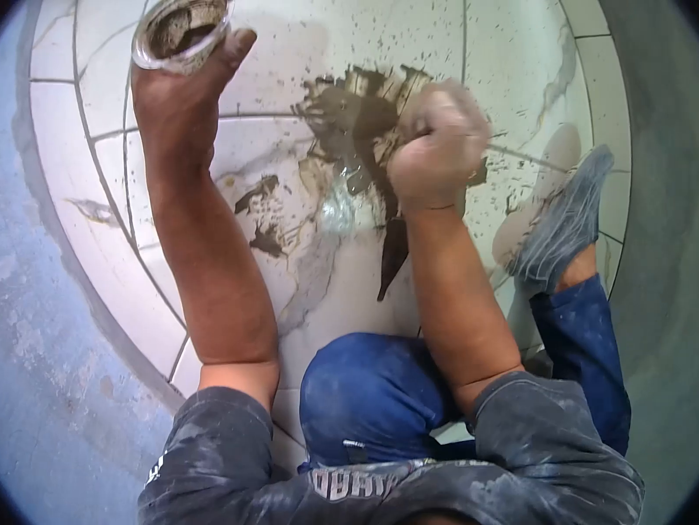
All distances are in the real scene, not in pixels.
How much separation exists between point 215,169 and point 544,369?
0.760m

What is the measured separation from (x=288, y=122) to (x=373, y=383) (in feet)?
0.935

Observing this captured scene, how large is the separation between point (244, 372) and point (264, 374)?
23 millimetres

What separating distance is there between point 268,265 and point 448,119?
0.818 ft

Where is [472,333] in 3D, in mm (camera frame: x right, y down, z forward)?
(120, 69, 238)

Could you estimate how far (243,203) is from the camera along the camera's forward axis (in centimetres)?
27.4

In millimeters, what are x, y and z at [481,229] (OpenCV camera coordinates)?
(188, -46, 350)

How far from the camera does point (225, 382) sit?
0.743ft

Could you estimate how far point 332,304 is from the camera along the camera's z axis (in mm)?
353

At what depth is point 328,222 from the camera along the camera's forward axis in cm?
30.3

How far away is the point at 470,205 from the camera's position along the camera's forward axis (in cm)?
33.3

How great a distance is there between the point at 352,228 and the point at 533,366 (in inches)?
22.94

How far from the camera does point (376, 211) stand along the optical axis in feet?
1.014

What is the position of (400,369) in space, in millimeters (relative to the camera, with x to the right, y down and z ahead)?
(58, 122, 289)

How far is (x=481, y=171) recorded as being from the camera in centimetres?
31.3

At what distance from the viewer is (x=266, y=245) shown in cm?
30.1

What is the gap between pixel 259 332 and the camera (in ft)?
0.860
